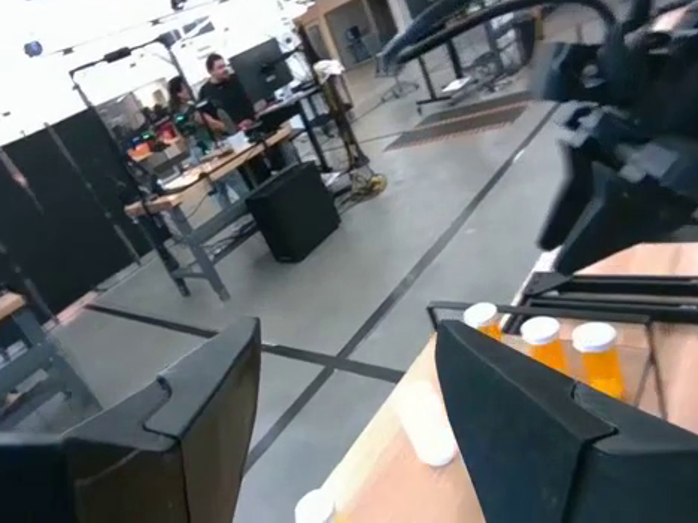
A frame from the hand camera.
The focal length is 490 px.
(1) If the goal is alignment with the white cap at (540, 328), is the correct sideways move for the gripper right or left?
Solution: right
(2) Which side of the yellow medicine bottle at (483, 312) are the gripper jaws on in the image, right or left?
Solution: left
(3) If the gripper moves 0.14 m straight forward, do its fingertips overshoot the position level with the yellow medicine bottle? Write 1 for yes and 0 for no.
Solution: 0
